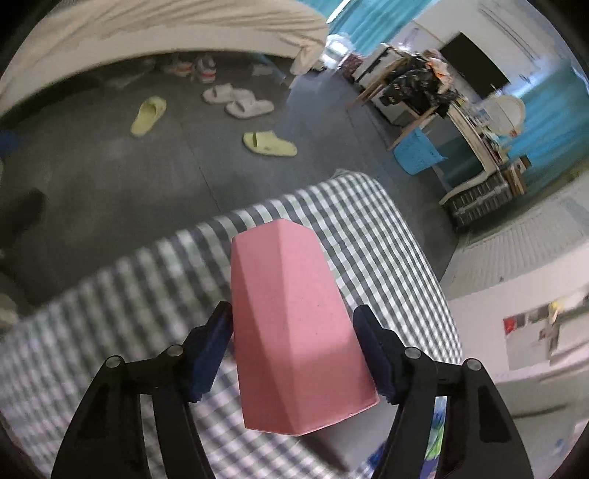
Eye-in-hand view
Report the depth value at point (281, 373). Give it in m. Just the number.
0.079

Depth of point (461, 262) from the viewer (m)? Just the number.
1.299

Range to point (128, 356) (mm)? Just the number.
111

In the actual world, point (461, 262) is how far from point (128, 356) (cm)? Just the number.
176.2

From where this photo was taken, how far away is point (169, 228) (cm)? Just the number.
64.4

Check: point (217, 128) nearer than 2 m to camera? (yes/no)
Yes.

